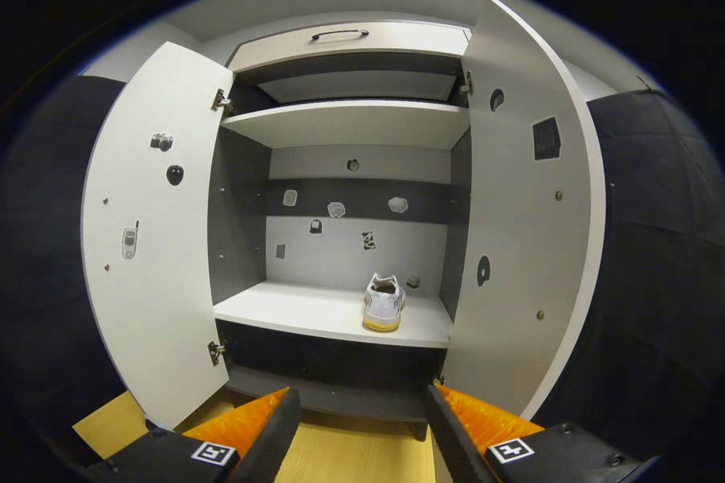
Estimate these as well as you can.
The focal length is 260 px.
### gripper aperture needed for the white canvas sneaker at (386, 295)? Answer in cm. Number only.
7.4

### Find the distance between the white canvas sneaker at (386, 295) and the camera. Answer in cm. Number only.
45.6

